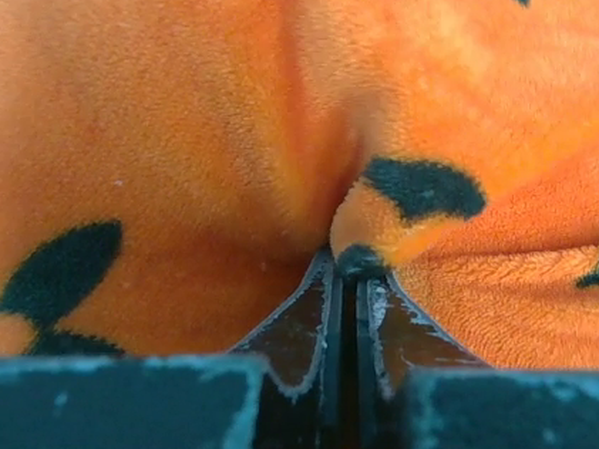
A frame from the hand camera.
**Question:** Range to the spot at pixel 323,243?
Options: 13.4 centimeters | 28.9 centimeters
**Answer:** 13.4 centimeters

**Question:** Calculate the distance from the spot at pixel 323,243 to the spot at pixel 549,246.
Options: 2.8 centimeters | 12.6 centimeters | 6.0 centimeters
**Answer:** 6.0 centimeters

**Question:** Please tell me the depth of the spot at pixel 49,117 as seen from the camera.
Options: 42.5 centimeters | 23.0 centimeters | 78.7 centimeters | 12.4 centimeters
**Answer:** 12.4 centimeters

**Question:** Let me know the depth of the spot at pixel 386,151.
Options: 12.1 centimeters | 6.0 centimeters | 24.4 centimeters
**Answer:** 12.1 centimeters

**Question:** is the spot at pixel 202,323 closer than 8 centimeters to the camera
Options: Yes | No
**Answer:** No

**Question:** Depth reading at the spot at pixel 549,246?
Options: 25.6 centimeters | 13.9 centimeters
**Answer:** 13.9 centimeters

